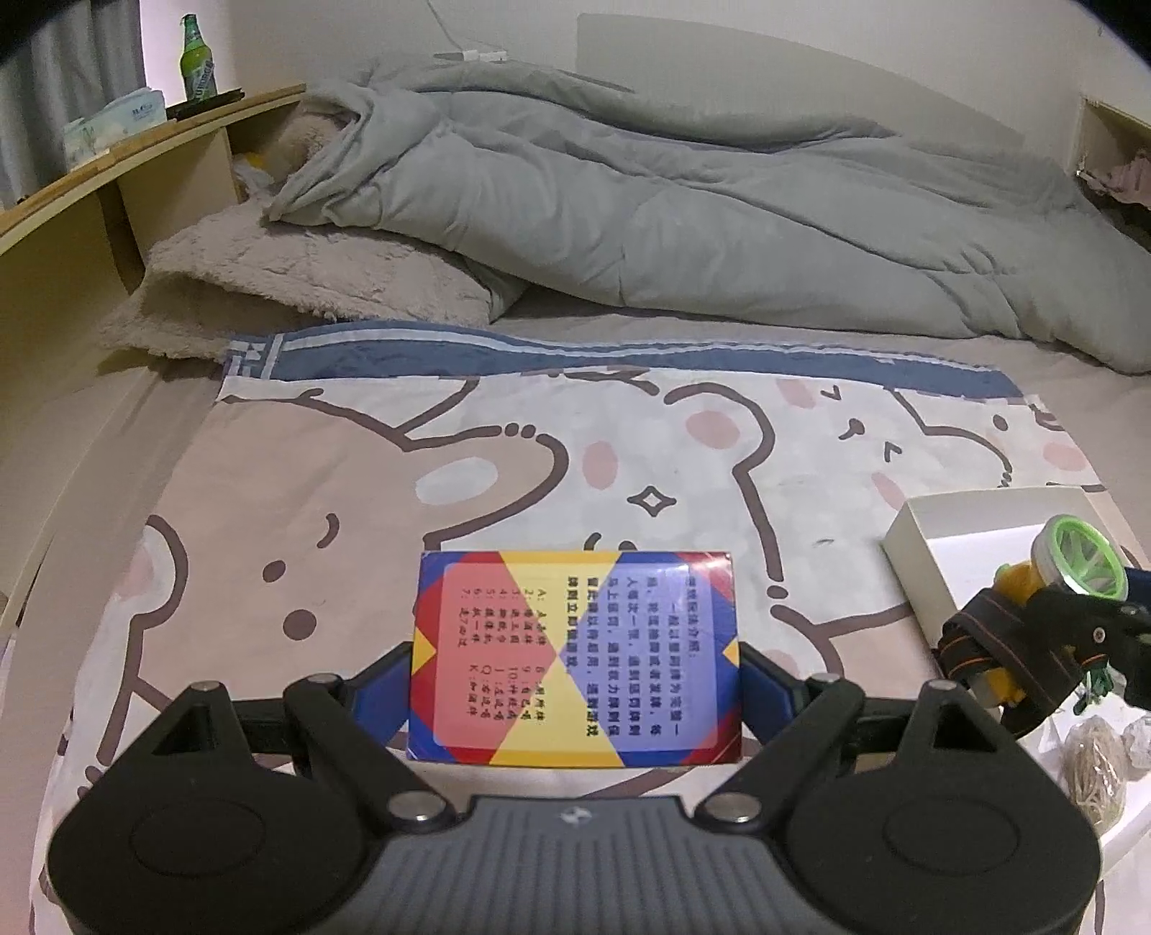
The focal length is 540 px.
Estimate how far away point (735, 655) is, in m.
0.129
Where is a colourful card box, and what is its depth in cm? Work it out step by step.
Location: (573, 653)
Opposite edges: (413, 660), (738, 660)
Size in pixels = 738 - 413 = 325 px
Physical size ~ 8.3 cm
Depth = focal length * physical size / size in pixels = 540 * 8.3 / 325 = 13.8 cm
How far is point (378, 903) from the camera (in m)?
0.043
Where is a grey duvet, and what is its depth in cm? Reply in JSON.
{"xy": [719, 215], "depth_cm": 58.9}
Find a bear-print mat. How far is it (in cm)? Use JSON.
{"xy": [503, 490], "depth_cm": 41.6}
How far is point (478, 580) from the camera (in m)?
0.140
